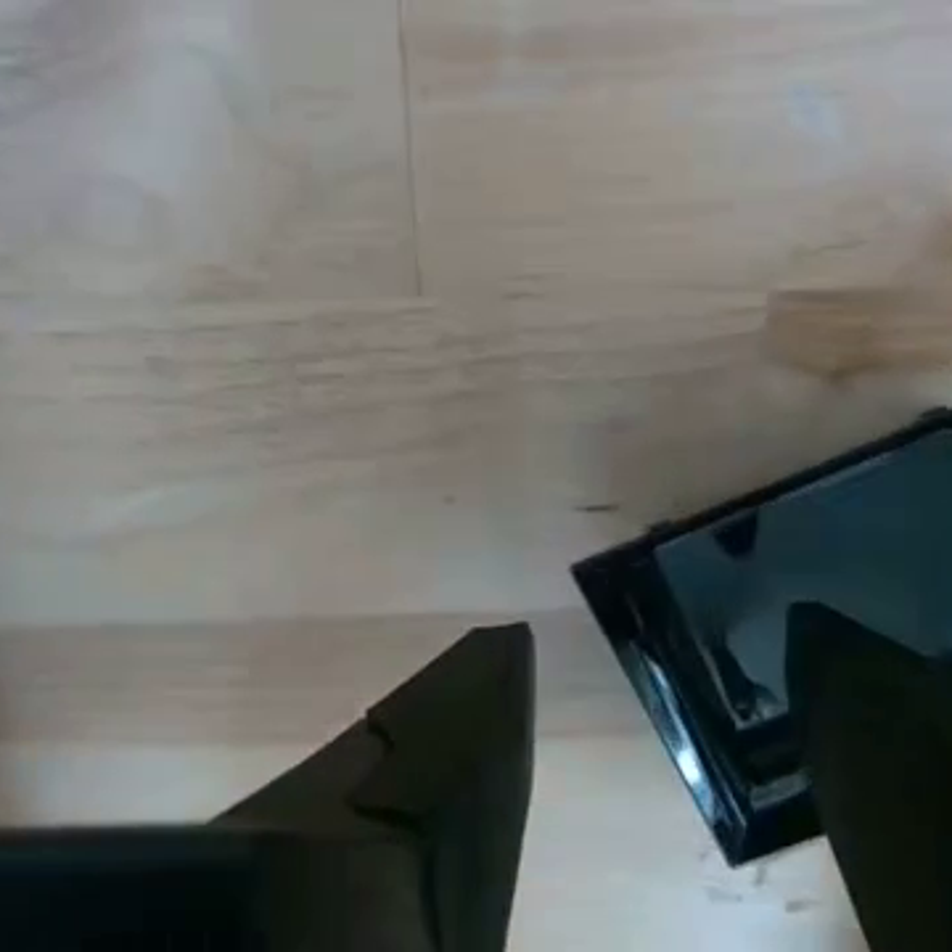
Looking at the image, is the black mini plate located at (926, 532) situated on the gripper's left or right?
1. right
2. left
1
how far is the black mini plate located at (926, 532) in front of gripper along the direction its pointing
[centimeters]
0.9 cm
